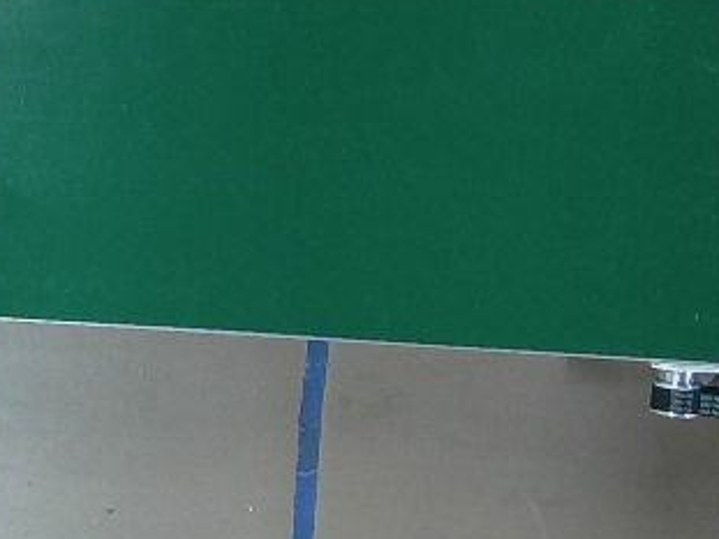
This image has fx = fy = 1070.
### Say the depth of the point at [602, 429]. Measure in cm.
51.8cm

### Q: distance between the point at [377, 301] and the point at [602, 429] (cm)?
15.1cm

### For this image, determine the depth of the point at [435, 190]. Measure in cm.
42.9cm

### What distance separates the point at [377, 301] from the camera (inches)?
16.9in

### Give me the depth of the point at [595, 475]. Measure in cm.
52.0cm

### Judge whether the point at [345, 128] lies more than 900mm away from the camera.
no

